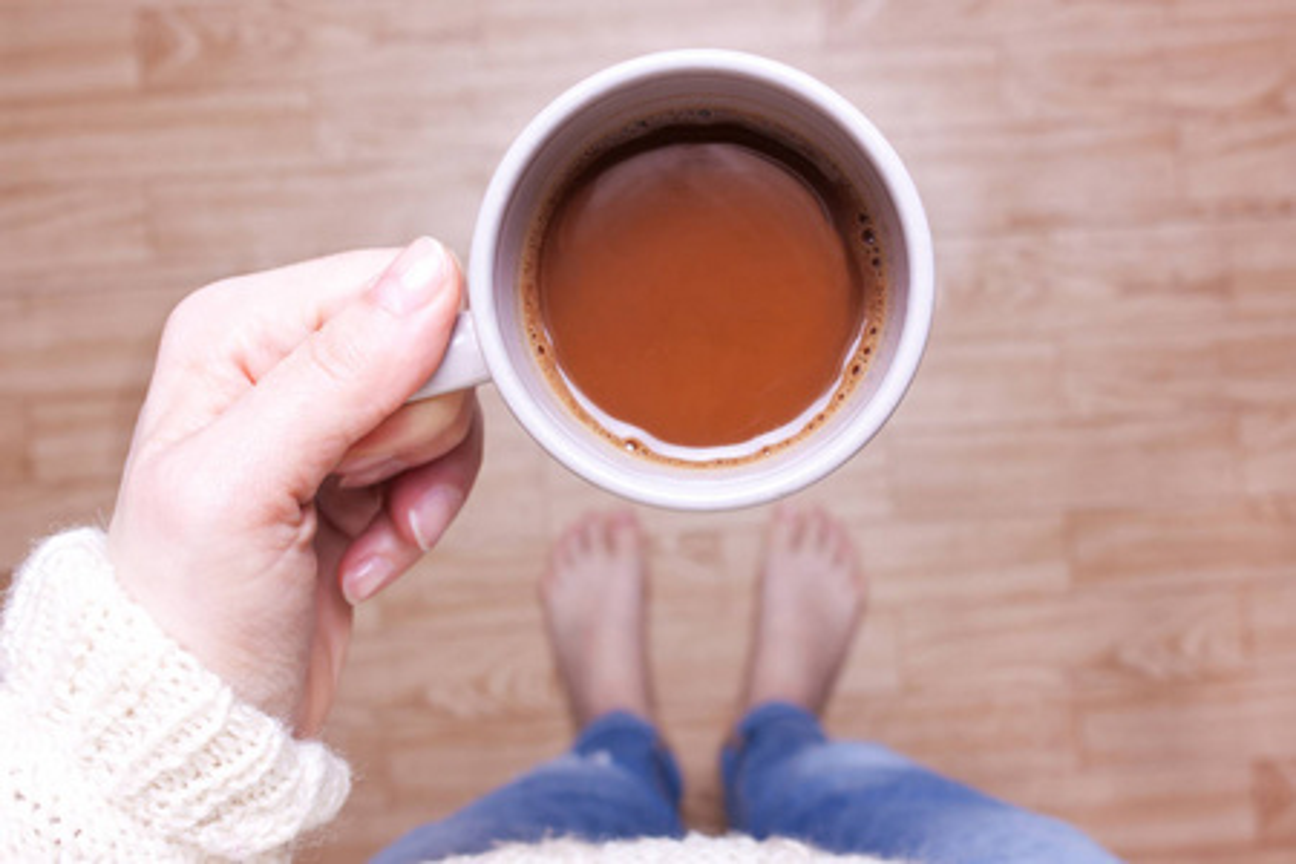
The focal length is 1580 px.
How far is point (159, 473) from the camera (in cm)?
31.9
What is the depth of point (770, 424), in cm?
33.0
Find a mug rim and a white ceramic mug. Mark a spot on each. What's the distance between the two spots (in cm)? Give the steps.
Mug rim: pixel (741, 482), depth ≈ 29.5 cm
White ceramic mug: pixel (612, 113), depth ≈ 30.4 cm
Difference across the image ≈ 7.5 cm
Depth difference = 30.4 - 29.5 = 0.9 cm
Straight-line distance = sqrt(difference across the image^2 + depth difference^2) = sqrt(7.5^2 + 0.9^2) = 7.6 cm
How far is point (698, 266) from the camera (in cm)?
32.9
